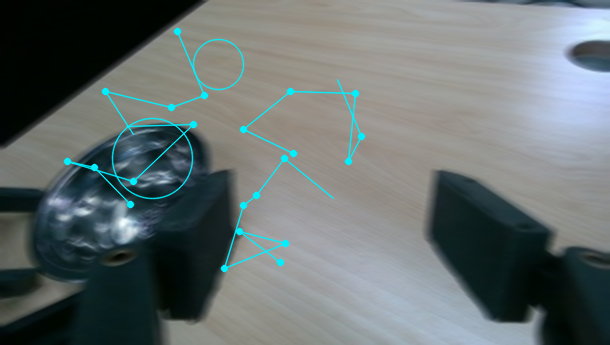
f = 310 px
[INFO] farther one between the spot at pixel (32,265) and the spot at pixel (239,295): the spot at pixel (32,265)
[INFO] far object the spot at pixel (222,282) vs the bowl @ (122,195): the bowl @ (122,195)
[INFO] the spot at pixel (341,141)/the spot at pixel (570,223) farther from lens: the spot at pixel (341,141)
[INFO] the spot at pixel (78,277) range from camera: 7 inches
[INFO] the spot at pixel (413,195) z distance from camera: 9 inches
